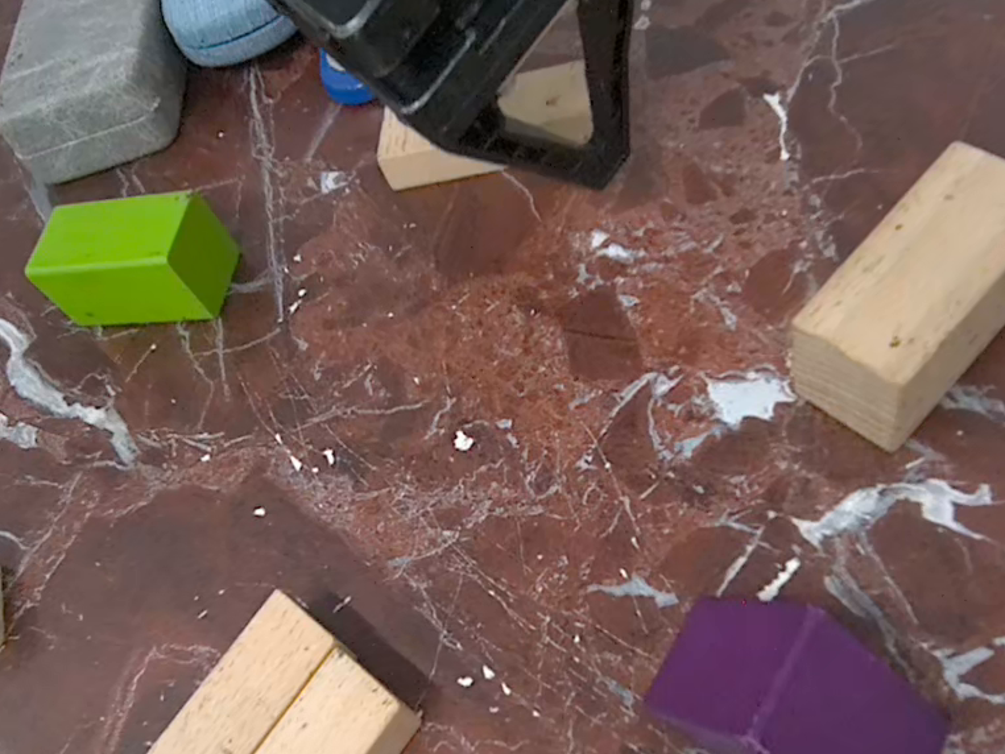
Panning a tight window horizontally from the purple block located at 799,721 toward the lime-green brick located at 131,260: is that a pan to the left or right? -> left
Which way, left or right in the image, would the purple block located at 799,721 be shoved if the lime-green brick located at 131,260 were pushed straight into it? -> right
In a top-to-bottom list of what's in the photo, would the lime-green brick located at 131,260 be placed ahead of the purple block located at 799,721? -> yes
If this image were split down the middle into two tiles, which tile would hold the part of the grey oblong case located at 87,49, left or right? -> left
